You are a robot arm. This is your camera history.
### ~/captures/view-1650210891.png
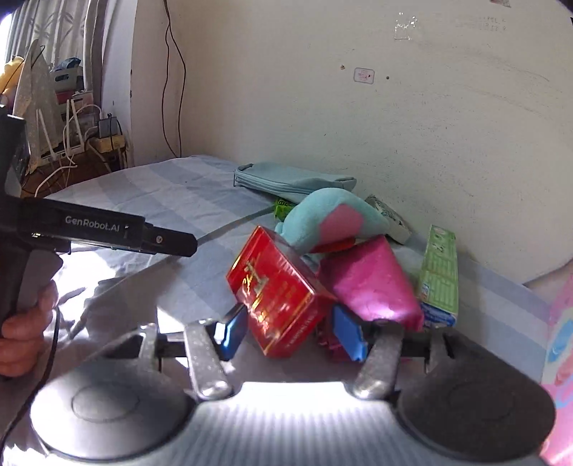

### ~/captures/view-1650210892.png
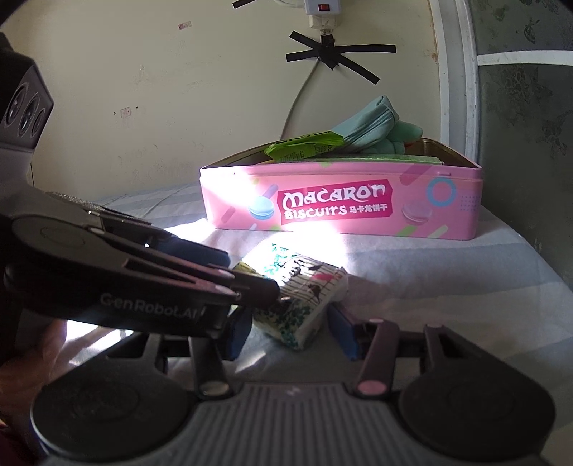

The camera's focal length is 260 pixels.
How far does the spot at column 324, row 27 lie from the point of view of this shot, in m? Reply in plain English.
The camera is 0.390 meters from the spot at column 324, row 27.
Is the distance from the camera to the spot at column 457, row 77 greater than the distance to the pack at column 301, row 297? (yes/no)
Yes
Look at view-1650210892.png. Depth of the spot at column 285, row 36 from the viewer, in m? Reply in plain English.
0.420 meters.
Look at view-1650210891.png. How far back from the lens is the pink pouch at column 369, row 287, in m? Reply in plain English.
The depth is 0.182 meters.
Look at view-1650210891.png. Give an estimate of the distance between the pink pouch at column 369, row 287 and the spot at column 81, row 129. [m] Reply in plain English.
0.916 meters or so.
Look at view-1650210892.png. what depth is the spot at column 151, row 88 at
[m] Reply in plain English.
0.468 meters, roughly.
